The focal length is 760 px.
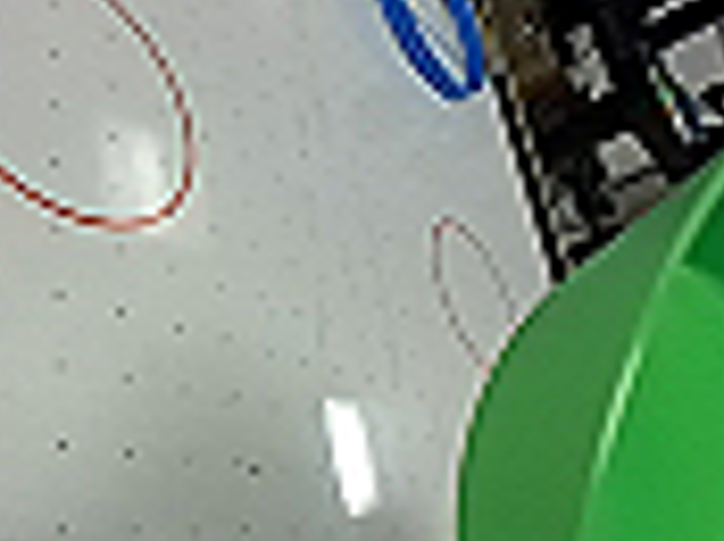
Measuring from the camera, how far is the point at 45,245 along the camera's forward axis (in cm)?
22.5

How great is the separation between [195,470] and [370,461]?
99 mm

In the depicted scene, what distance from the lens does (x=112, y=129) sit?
26.8 cm

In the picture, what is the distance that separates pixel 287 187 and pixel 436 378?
12.9cm

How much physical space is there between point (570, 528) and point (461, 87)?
57.1 cm

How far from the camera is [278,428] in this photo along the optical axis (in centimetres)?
27.5

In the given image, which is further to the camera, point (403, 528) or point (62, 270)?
point (403, 528)

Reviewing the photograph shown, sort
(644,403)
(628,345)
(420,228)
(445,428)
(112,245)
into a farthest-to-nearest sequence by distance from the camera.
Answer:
(420,228) → (445,428) → (112,245) → (644,403) → (628,345)

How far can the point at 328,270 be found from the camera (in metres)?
0.348

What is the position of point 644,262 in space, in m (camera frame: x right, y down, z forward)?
(0.042, -0.001, 0.112)

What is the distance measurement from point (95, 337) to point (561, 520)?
163 millimetres

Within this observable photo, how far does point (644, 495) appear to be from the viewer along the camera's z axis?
0.565 ft

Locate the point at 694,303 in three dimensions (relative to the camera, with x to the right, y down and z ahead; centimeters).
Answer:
(7.9, 0.8, 17.7)

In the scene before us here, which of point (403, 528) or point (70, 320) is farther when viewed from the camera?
point (403, 528)

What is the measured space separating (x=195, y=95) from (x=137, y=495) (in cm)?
17.0

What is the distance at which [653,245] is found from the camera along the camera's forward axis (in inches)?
4.53

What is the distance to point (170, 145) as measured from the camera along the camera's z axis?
290 millimetres

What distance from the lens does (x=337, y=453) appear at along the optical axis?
29.7 centimetres

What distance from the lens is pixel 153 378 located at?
0.237 metres

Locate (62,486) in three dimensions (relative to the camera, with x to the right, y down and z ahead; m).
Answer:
(-0.078, 0.057, 0.196)

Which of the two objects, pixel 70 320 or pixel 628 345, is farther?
pixel 70 320

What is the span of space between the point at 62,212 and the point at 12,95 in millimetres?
39

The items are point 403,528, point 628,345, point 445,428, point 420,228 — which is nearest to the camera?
point 628,345
